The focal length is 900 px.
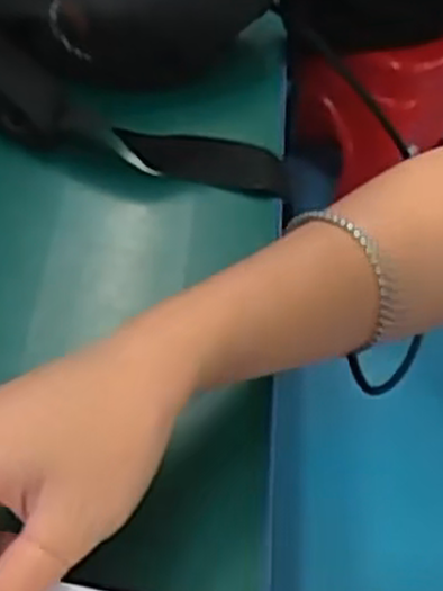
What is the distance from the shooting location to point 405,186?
0.384 m

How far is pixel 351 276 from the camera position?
0.353 m

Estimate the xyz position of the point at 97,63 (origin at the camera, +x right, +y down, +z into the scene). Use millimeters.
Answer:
(-67, -125, 483)

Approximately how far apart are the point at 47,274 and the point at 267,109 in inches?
7.63

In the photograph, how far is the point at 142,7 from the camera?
487 mm

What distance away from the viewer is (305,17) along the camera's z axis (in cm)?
96.6

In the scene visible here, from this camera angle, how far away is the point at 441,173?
0.391m

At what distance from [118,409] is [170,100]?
26.6 centimetres

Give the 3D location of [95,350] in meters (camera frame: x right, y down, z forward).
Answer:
(-0.042, 0.018, 0.299)

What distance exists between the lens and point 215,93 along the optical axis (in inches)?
20.62

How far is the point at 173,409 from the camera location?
296 millimetres

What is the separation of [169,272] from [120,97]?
0.406 feet

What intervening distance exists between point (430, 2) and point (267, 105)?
522 millimetres

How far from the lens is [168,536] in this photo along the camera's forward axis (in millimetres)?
360

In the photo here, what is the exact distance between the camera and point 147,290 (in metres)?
0.415

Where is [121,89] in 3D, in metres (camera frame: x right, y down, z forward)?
(-0.055, -0.114, 0.494)

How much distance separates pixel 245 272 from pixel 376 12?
0.725m
